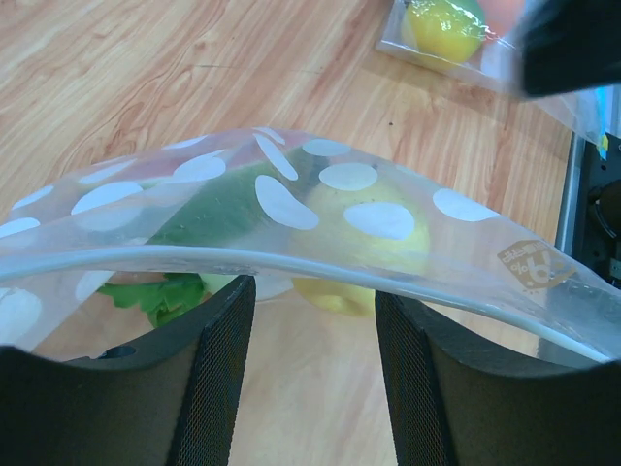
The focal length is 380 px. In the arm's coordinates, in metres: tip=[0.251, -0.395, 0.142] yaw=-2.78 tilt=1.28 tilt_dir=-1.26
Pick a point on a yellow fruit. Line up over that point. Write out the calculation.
Yellow fruit: at (444, 29)
Spot straight below the gripper: (314, 287)
Offset right in the picture ~ 0.125 m
Offset up in the picture ~ 0.259 m
Picture right, in the arm's axes = (cos(yaw), sin(yaw)) = (cos(-2.78), sin(-2.78)) = (-0.935, -0.354)
Picture up, in the arm's axes = (-sin(yaw), cos(yaw)) = (0.354, -0.935)
Move = offset right * picture right + offset up * picture up = 0.125 * (-0.935, -0.354) + 0.259 * (0.354, -0.935) = (-0.025, -0.286) m
Goal = tip + move = (0.251, -0.395) + (-0.025, -0.286) = (0.226, -0.681) m
Distance to move = sqrt((-0.025)**2 + (-0.286)**2) = 0.287 m
Lined up to begin with (within 0.02 m)? 0.287 >= 0.02, so no
